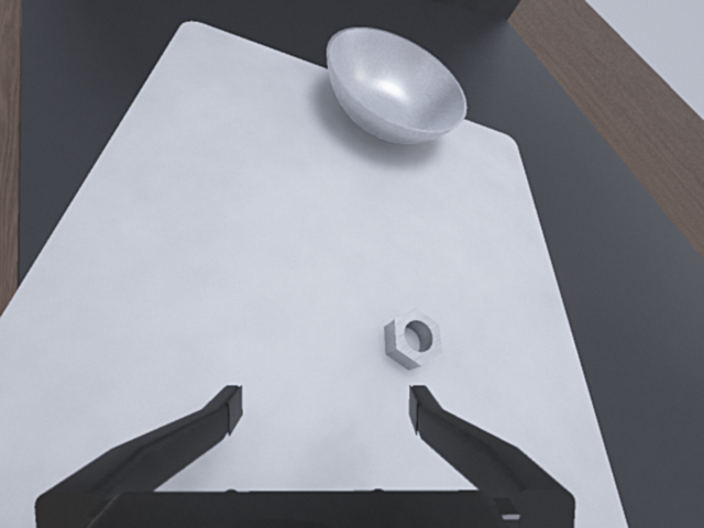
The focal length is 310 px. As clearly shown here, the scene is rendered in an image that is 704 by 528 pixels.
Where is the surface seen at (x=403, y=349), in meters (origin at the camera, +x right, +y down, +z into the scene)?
(0.037, 0.062, 0.228)

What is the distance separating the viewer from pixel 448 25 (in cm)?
56.3

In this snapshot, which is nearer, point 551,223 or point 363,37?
point 363,37

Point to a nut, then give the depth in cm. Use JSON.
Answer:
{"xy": [424, 334], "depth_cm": 25.2}

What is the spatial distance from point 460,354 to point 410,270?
3.30 inches

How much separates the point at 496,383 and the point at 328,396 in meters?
0.15

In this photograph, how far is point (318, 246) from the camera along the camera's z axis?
0.27 meters

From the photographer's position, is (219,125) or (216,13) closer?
(219,125)

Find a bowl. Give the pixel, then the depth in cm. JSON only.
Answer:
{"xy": [393, 86], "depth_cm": 39.6}

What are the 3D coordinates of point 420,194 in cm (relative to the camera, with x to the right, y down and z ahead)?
(7.4, -7.6, 33.9)

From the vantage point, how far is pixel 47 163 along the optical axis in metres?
0.23

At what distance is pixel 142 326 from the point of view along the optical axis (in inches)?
7.87

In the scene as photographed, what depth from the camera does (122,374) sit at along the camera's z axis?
185 millimetres

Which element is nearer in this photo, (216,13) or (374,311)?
(374,311)

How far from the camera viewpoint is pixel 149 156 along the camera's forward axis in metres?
0.26

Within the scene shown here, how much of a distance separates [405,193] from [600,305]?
255mm

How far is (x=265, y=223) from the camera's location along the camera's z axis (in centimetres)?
26.2

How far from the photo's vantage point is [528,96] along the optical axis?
0.54m

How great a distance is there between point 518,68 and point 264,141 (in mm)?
537
